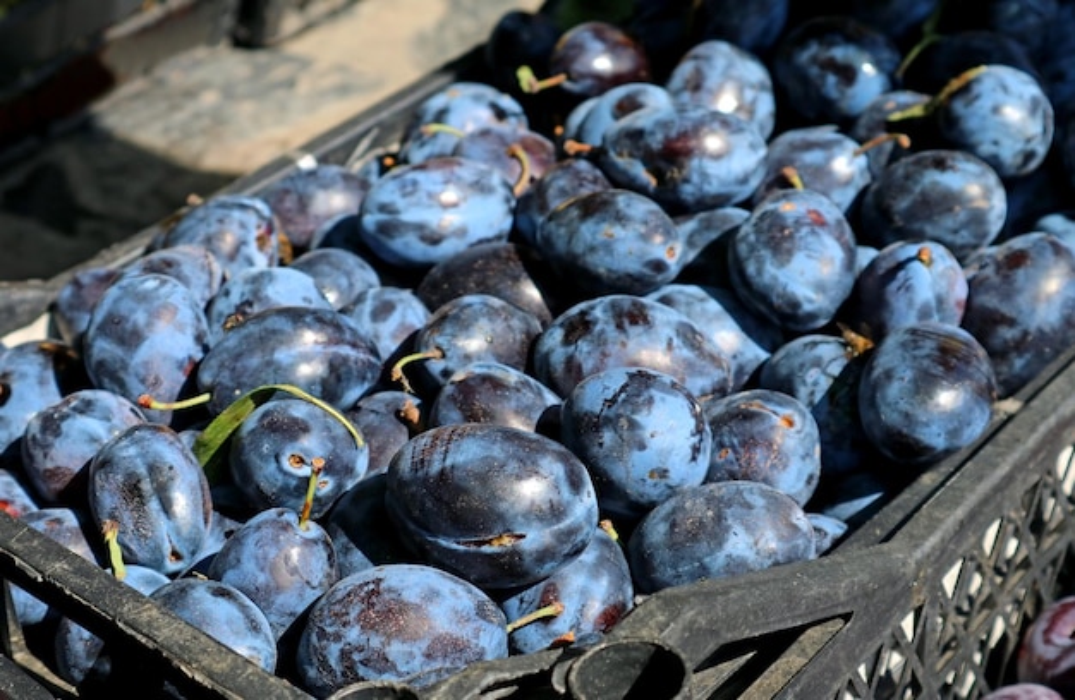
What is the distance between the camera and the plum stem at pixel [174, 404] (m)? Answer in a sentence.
The depth of the plum stem at pixel [174, 404] is 0.492 metres.
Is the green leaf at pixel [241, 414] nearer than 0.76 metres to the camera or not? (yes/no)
Yes
